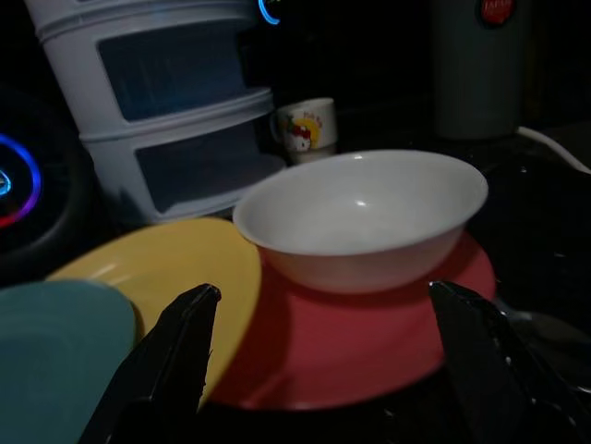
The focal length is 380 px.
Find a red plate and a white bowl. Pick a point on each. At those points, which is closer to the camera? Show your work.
Red plate: at (352, 337), depth: about 20.1 cm
White bowl: at (361, 217), depth: about 29.9 cm
Comparison: 20.1 < 29.9
Answer: red plate
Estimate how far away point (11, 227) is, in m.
0.283
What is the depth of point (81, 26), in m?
0.330
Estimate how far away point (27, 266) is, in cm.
28.5
